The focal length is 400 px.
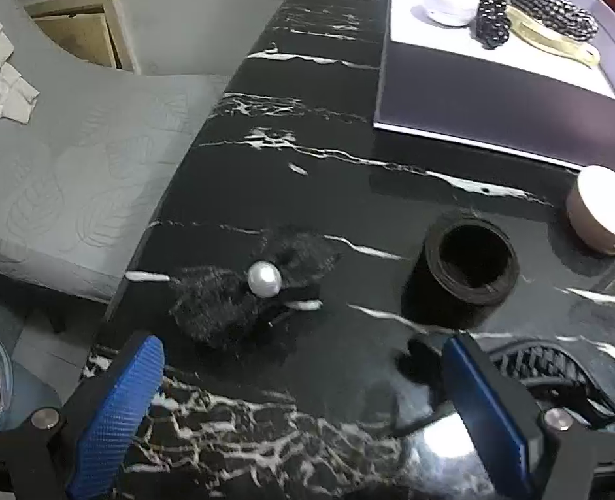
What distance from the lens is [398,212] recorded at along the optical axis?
192 mm

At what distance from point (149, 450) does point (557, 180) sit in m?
0.251

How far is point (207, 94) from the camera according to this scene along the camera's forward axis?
0.677m

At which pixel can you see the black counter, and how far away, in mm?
[251,117], 230 mm

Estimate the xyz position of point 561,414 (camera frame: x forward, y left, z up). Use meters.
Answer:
(0.070, -0.055, -0.037)

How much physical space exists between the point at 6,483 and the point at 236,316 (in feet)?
0.291

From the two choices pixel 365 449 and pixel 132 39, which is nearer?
pixel 365 449

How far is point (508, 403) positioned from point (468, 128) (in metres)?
0.174

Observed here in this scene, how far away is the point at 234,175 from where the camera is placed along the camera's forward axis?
205mm

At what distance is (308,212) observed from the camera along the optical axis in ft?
0.630

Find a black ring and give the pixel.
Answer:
[470, 267]

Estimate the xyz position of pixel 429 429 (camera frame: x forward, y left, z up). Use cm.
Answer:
(13.8, -4.7, -6.9)

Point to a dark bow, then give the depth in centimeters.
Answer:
[246, 297], 13.1 centimeters

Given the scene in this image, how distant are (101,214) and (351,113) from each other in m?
0.449

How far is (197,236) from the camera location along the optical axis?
186 millimetres

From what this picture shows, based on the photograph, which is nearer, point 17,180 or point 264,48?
point 264,48

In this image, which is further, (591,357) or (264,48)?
(264,48)

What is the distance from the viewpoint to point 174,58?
0.748 meters

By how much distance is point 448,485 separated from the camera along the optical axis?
0.126 m

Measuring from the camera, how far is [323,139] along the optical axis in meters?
0.219
